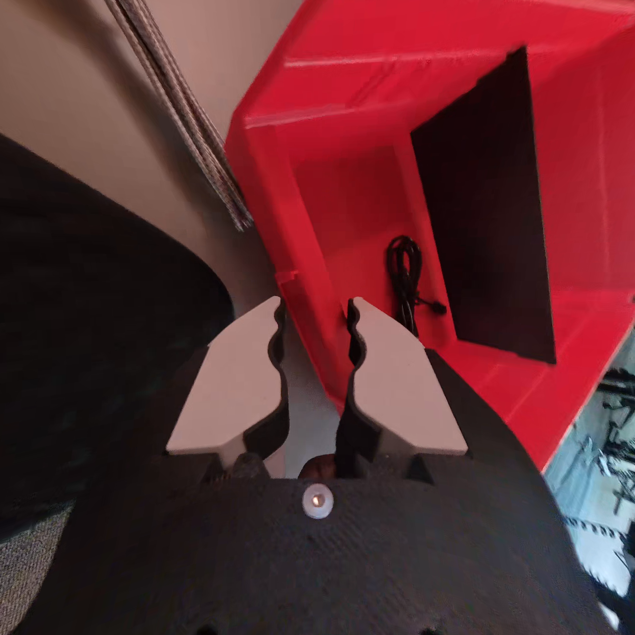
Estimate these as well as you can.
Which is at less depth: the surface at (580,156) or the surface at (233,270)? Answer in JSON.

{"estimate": "surface at (233,270)"}

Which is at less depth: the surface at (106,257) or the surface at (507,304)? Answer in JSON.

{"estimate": "surface at (106,257)"}

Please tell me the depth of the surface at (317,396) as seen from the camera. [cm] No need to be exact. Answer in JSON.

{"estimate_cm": 19}

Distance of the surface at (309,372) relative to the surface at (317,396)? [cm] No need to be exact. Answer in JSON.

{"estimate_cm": 2}

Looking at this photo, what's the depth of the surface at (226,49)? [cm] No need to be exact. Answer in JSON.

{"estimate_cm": 14}

